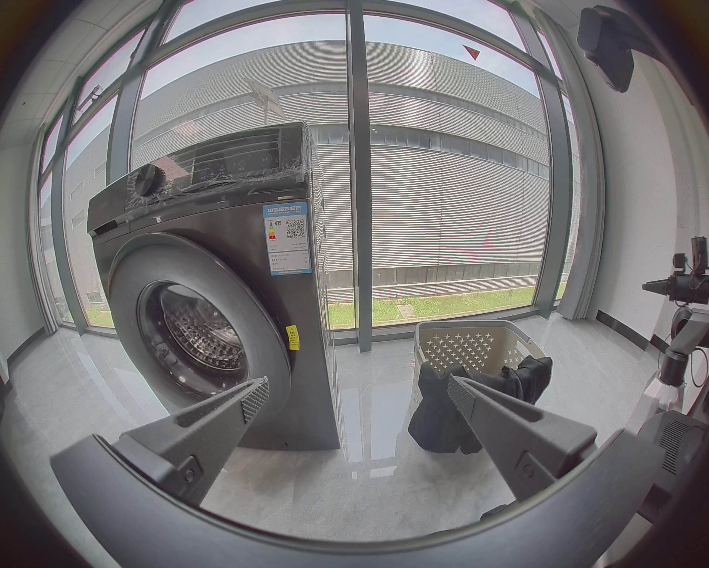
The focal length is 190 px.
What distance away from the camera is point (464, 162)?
0.848 m

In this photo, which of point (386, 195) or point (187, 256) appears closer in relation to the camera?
point (187, 256)

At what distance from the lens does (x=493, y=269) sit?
1.096m

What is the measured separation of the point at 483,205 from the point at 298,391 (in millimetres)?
1252

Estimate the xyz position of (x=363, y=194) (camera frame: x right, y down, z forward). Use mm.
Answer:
(40, -362, 739)

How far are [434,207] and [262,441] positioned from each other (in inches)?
48.37

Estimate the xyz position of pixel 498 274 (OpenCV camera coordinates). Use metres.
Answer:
(0.983, -0.064, 1.115)

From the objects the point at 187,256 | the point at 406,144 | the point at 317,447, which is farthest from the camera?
the point at 406,144

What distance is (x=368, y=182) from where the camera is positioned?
727mm

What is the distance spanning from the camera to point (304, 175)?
247mm

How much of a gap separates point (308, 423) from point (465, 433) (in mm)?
412

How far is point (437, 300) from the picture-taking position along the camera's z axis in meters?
1.123

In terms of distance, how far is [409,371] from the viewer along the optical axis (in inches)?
33.14

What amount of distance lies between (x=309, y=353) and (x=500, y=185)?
4.380ft

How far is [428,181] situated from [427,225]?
22.8 cm

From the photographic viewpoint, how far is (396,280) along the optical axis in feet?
3.440

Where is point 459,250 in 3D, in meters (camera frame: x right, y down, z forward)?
(0.616, -0.191, 1.024)

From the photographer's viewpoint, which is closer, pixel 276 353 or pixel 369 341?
pixel 276 353

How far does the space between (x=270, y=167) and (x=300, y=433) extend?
0.624 m

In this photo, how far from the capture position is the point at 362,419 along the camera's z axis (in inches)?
24.38

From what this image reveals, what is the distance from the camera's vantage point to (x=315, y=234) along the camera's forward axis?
292 millimetres

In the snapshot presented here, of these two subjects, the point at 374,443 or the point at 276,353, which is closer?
the point at 276,353

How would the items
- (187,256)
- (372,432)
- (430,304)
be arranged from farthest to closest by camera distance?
1. (430,304)
2. (372,432)
3. (187,256)
